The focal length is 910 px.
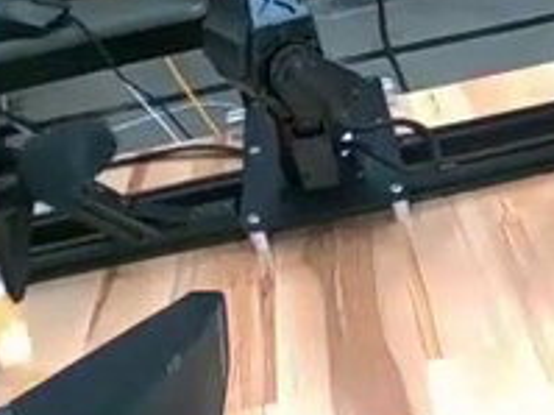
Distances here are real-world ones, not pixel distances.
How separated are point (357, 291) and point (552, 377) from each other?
0.495 ft

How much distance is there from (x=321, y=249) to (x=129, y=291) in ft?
0.46

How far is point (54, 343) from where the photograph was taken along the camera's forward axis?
63.1 centimetres

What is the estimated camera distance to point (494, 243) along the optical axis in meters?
0.60

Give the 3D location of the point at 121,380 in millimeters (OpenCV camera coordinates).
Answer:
(-13, 15, 82)

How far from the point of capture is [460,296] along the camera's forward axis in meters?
0.57

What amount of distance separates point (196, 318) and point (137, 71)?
969 mm

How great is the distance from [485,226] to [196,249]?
215 mm

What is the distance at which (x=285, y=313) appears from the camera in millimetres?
597

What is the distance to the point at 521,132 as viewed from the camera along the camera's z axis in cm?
69.2

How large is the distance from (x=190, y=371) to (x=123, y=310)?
22.13 inches

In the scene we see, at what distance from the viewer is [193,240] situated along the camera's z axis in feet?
2.23

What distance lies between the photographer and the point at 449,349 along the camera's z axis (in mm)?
527

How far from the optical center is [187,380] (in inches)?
3.56

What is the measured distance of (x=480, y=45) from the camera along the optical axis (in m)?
2.88

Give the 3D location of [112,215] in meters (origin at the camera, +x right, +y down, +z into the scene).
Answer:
(-0.117, 0.005, 0.677)

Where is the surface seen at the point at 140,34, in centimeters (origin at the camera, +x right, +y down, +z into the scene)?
(-14.5, -18.8, 99.2)
